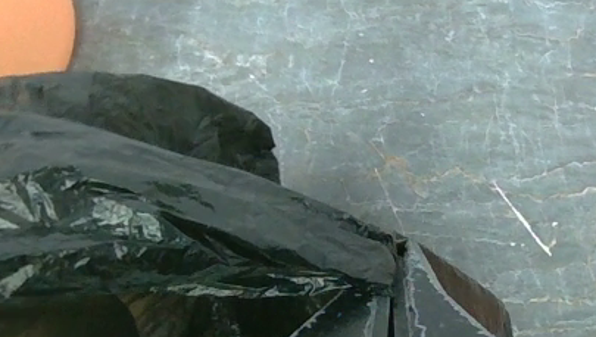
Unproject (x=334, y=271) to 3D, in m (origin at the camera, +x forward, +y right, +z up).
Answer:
(0.106, 0.006, -0.017)

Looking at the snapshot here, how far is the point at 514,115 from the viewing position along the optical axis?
0.476 meters

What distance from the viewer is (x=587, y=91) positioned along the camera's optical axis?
18.57 inches

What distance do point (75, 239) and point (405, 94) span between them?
0.425 metres

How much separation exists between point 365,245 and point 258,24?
0.446 m

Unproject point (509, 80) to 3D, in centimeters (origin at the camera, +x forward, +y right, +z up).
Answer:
(48.7, 16.8, 7.0)

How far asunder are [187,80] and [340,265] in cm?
44.8

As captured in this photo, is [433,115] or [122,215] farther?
[433,115]

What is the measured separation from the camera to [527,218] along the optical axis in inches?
17.58

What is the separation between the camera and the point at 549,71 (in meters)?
0.484

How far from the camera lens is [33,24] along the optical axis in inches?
19.60

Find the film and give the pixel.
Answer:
[74,209]

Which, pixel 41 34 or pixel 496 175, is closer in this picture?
pixel 496 175

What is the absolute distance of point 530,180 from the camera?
0.456m

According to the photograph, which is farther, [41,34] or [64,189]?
[41,34]

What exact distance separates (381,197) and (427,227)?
4.1cm

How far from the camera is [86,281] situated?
0.097 m

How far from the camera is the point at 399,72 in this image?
1.661ft
